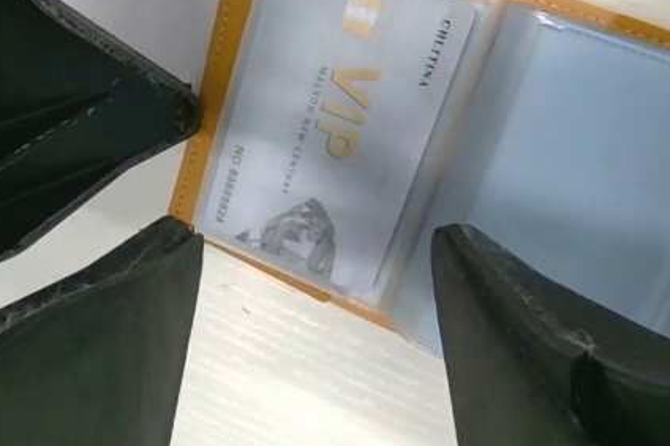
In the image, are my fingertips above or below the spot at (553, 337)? above
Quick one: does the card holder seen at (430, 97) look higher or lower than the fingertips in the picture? higher
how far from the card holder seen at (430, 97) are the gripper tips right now 2.2 in
